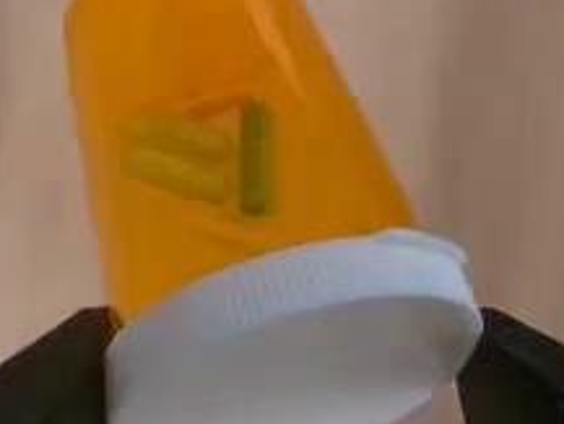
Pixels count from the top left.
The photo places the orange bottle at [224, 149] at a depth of 96 millimetres.
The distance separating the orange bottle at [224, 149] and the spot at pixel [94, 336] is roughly 26 millimetres.
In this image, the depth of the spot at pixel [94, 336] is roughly 94 millimetres.
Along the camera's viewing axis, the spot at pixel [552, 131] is 229 millimetres out.
